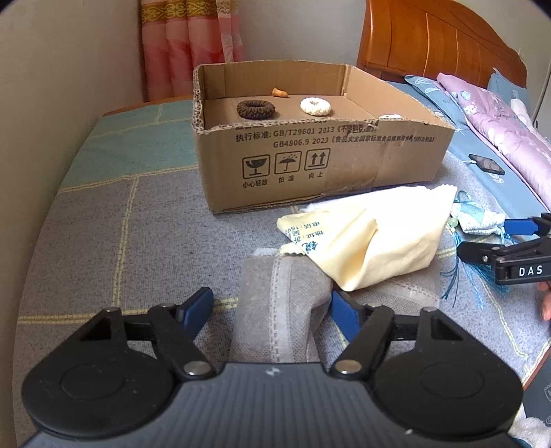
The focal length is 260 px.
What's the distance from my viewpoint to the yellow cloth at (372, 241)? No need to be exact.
Approx. 14 cm
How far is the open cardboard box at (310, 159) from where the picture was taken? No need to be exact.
Approx. 19 cm
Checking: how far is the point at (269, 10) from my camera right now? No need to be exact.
Approx. 82 cm
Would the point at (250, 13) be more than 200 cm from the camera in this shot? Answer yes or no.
No
